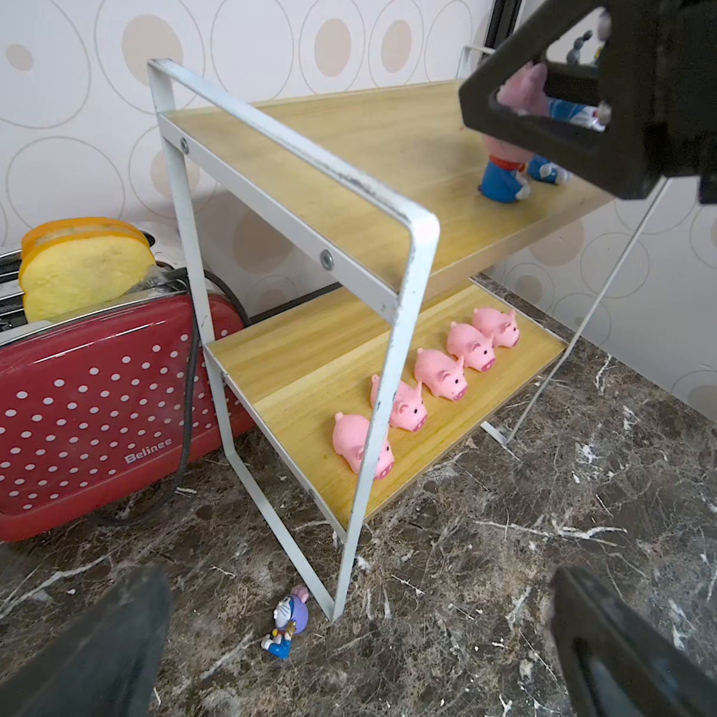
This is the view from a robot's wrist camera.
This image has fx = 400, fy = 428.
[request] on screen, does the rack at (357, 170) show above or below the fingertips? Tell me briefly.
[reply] In the shot, the rack at (357, 170) is above the fingertips.
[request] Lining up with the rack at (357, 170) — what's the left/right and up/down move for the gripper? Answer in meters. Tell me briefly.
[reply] You'd go 0.001 m to the left and 0.080 m up.
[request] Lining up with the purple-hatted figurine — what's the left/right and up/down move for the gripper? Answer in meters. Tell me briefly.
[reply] You'd go 0.059 m to the left and 0.245 m down.
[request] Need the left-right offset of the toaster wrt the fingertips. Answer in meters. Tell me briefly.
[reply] 0.240 m to the left, more or less.
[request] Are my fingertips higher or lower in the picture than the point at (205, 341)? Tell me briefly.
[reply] The fingertips are lower in the picture.
